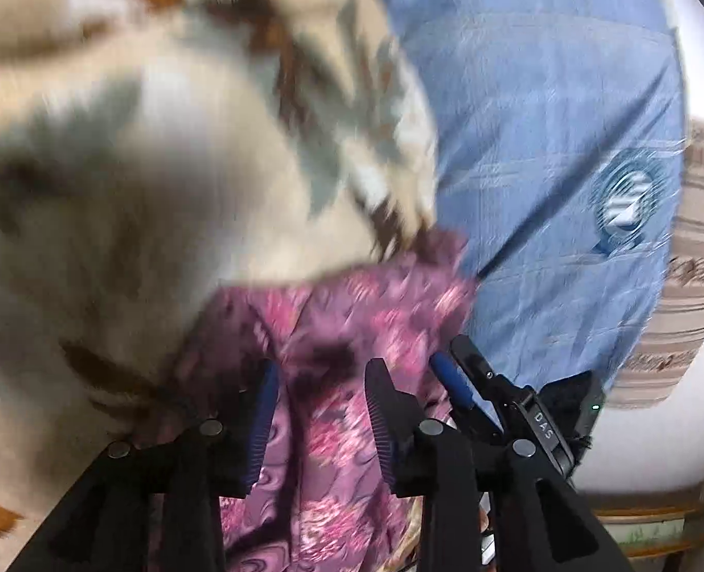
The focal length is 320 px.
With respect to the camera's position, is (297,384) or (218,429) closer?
(218,429)

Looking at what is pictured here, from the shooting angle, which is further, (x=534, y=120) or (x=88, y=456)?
(x=534, y=120)

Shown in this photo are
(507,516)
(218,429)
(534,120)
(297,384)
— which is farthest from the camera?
(534,120)

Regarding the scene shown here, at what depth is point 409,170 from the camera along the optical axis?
0.784ft

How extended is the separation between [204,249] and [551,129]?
1.075 feet

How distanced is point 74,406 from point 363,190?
0.189 meters

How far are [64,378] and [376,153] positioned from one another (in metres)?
0.202

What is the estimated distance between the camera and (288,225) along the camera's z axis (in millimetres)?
121

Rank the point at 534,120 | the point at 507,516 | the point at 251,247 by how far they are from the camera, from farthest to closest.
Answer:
the point at 534,120 > the point at 251,247 > the point at 507,516

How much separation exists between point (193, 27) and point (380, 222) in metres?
0.167

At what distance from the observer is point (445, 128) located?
0.263 meters

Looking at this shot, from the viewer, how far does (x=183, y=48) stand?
0.066 meters

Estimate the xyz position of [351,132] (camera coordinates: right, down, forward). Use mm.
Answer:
(1, -91, 173)

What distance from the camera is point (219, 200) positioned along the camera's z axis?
0.281 ft

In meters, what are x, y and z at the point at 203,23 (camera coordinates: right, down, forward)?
(-0.057, -0.108, 0.084)

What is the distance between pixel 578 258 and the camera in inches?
12.22

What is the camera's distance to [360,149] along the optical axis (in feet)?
0.596

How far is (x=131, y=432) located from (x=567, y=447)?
8.83 inches

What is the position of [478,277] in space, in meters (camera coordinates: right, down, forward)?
(0.151, -0.010, 0.355)

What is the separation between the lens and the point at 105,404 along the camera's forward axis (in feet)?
0.241

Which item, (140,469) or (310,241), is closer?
(140,469)

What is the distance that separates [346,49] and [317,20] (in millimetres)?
26

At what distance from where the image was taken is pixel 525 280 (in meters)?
0.342
